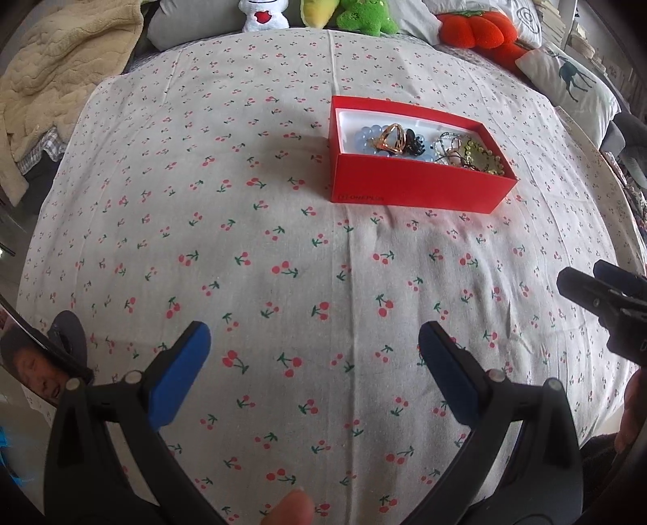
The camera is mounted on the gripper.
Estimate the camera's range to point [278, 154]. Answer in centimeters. Around 23.1 cm
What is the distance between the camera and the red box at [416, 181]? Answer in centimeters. Around 18.6 cm
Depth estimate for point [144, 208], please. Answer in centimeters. Around 20.4 cm
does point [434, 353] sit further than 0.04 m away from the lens Yes
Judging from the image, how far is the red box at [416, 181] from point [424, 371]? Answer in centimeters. Around 14.6 cm
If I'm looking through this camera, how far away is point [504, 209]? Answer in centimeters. Around 21.8 cm
